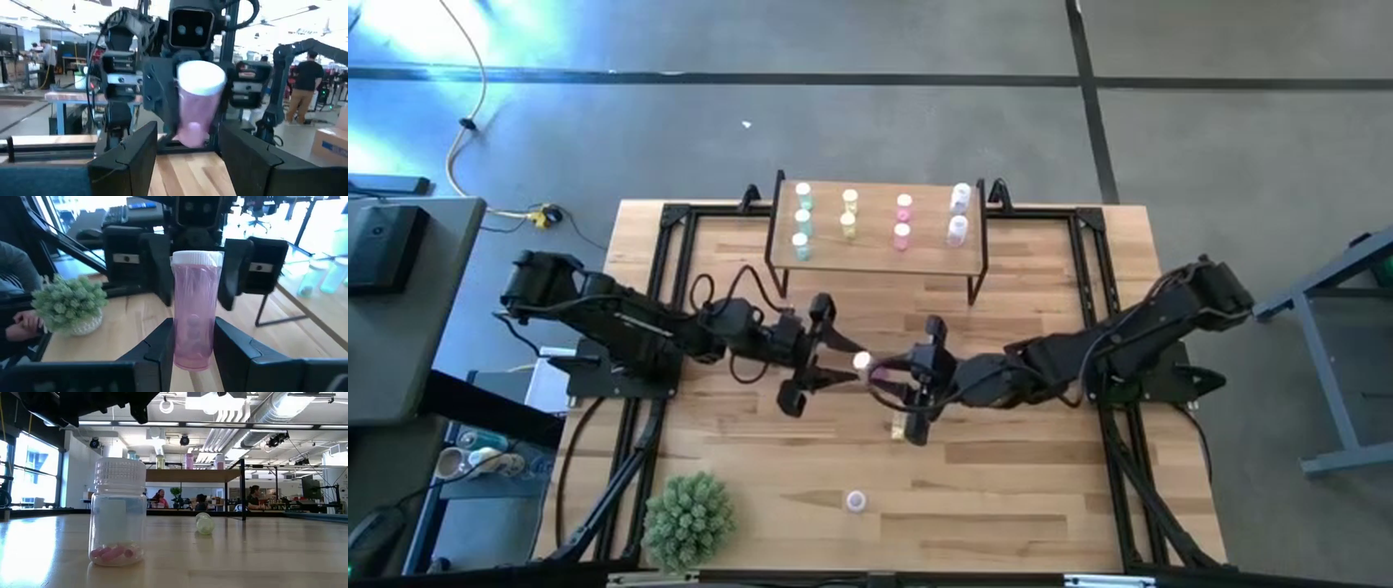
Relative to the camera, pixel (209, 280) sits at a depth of 9.1 cm.
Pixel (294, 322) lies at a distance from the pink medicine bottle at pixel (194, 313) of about 48.6 cm.
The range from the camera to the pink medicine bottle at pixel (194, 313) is 9.3 cm.
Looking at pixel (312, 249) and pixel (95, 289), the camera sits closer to pixel (95, 289).
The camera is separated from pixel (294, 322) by 46.7 cm.
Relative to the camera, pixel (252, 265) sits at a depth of 17.9 cm.
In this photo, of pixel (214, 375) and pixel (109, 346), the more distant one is pixel (109, 346).
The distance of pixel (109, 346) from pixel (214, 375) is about 24.7 cm.
